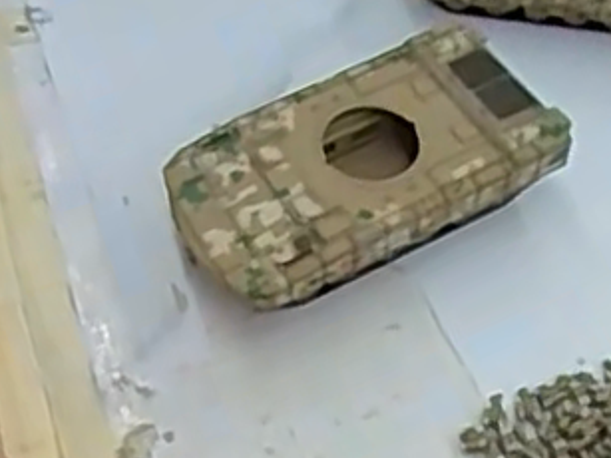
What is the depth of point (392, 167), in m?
0.303
